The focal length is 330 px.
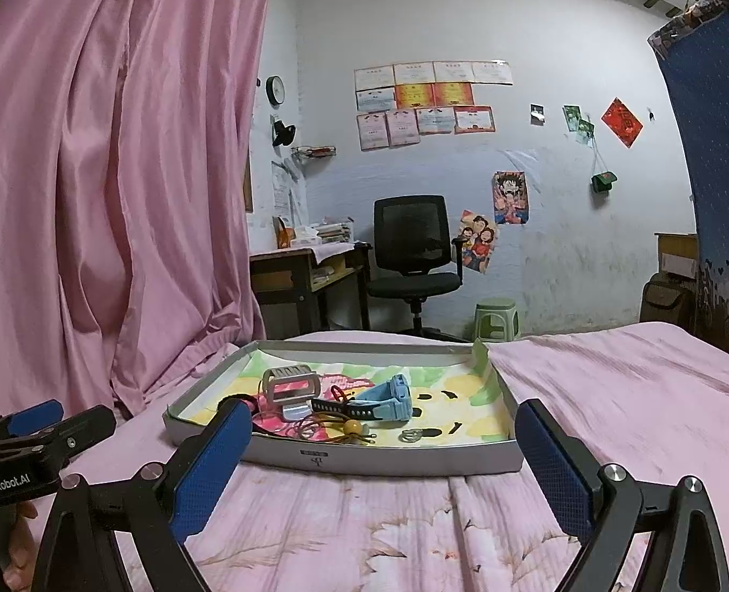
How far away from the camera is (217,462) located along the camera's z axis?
7.9cm

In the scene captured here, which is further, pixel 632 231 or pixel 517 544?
pixel 632 231

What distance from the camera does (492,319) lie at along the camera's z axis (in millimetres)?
1853

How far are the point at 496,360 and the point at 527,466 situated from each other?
0.268 metres

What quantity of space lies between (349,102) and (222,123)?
1.402 m

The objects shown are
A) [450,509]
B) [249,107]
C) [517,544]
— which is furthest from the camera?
[249,107]

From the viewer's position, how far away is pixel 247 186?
1421 millimetres

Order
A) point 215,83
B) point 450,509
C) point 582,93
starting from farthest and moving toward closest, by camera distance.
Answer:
point 582,93 > point 215,83 > point 450,509

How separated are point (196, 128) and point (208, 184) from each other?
0.191 metres

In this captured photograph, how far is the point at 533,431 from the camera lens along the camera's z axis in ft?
0.282

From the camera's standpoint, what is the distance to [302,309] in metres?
1.107

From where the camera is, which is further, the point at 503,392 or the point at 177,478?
the point at 503,392

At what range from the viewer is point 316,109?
6.820ft

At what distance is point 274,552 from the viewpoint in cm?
15.4

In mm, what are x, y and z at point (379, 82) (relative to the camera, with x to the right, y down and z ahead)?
(88, -1522, 1973)

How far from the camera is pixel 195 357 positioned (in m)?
0.801

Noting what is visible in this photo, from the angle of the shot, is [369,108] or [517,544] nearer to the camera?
[517,544]

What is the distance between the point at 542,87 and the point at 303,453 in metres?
2.593

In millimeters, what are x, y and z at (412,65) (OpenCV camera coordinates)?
(320, -1651, 1911)

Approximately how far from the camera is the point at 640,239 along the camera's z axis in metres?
1.779

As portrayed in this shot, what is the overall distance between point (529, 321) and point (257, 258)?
181.3 centimetres

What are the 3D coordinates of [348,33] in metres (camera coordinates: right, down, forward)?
(-0.156, -2.032, 1.934)

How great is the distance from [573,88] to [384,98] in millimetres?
1434
